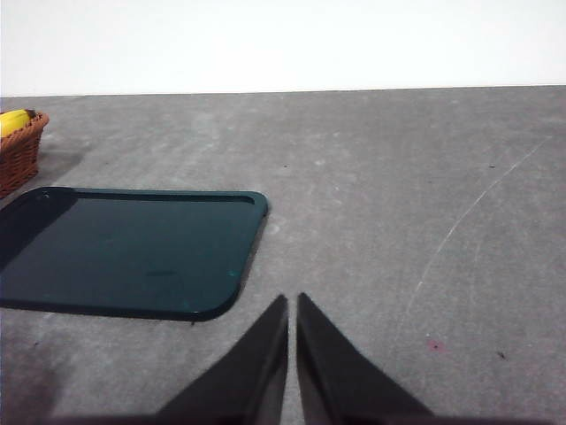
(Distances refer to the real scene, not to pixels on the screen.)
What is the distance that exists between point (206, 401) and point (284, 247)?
0.267 metres

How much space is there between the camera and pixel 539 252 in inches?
12.34

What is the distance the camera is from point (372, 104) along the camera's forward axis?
24.59 inches

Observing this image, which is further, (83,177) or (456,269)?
(83,177)

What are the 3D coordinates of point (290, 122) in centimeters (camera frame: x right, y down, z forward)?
(0.1, -13.0, 58.2)

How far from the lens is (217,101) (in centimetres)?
68.5

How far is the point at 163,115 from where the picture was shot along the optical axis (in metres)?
0.639

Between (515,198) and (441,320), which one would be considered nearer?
(441,320)

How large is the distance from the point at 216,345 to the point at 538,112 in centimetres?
54.1

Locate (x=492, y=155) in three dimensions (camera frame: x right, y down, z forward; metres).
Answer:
(0.230, -0.064, 0.457)

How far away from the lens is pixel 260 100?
0.676 m

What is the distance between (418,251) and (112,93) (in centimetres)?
66.2

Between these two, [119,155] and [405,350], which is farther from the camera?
[119,155]

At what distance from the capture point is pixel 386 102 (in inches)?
24.75

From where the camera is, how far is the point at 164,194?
41.4cm

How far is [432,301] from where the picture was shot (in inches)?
10.91

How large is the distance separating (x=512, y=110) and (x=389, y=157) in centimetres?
23.6

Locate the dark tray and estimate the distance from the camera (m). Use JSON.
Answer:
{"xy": [124, 248], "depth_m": 0.345}
